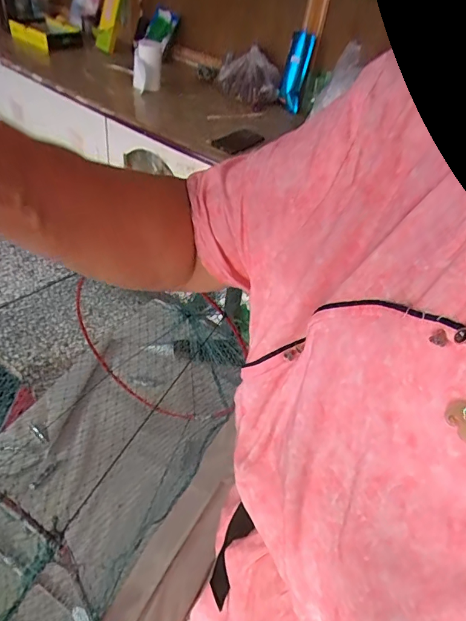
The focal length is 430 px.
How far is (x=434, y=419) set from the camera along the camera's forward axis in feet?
0.692

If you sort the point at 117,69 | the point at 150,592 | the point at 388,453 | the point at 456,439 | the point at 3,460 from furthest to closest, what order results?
1. the point at 117,69
2. the point at 3,460
3. the point at 150,592
4. the point at 388,453
5. the point at 456,439

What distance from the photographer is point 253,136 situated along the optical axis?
1.312 m

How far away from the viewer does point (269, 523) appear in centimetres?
31.2

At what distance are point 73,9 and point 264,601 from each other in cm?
227.1

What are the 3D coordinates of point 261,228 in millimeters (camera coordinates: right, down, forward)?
(19, -53, 279)

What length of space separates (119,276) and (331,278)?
0.432ft

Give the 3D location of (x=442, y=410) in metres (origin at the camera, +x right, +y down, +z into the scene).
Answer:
(0.101, 0.048, 0.207)

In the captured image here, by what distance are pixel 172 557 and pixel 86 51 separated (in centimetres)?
178.9

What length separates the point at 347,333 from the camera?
0.245m

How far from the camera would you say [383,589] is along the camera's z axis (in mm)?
213

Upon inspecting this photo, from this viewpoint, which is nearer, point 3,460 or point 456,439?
point 456,439

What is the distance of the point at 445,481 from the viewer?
211 millimetres

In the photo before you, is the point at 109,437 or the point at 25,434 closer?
the point at 25,434

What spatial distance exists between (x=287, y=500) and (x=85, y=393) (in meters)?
0.351

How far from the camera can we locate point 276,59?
1.371 m

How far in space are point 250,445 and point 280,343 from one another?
8.1 centimetres

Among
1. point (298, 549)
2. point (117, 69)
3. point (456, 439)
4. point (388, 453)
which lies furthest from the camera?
point (117, 69)

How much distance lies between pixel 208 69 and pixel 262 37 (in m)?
0.245

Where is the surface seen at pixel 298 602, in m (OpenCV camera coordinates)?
(0.042, 0.188, 0.277)

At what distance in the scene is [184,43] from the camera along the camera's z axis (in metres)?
1.576

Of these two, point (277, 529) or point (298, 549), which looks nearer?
point (298, 549)

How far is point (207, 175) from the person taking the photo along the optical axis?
29.7 cm
